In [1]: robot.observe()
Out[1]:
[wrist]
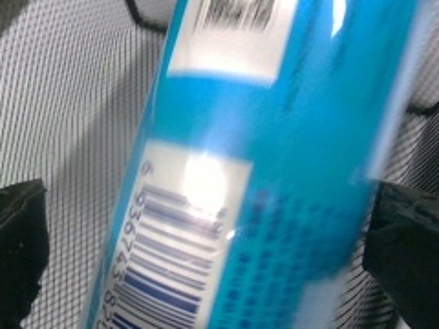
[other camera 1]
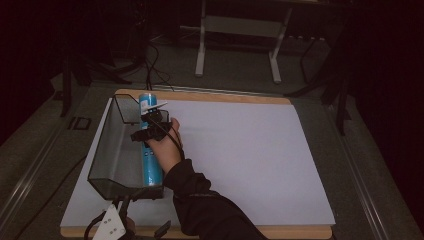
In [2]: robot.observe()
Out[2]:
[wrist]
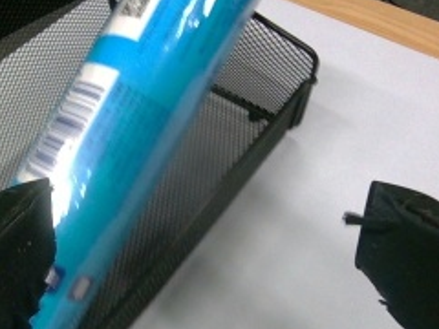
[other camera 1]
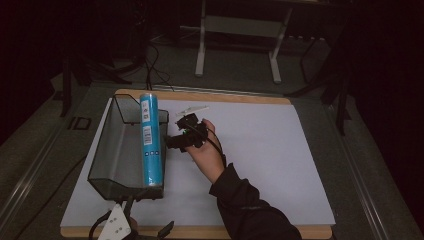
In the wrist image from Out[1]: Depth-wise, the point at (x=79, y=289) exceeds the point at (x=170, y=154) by 10.0 cm.
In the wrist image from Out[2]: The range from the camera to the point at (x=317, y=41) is 35.4 cm.
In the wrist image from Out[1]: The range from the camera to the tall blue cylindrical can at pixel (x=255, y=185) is 8.2 cm.
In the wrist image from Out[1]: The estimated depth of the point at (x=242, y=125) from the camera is 8.4 cm.
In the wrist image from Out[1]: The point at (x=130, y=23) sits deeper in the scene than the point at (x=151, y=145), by 17.0 cm.
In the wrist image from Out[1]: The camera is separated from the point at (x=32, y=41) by 25.0 cm.
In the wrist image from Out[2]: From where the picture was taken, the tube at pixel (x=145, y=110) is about 17.1 cm away.
